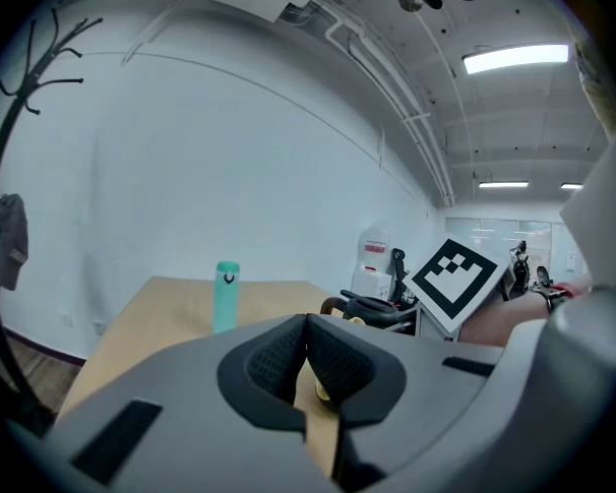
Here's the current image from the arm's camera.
depth to pixel x=345, y=272	1.54 m
nearer to lens (pixel x=414, y=158 / pixel x=319, y=199)	Pixel x=319, y=199
pixel x=348, y=263 distance from viewpoint	1.55 m
camera range to pixel x=413, y=226	2.70 m
greater camera distance (pixel x=439, y=229, pixel x=190, y=168)	Pixel x=439, y=229
distance from pixel x=190, y=168 to pixel x=413, y=226	3.41 m
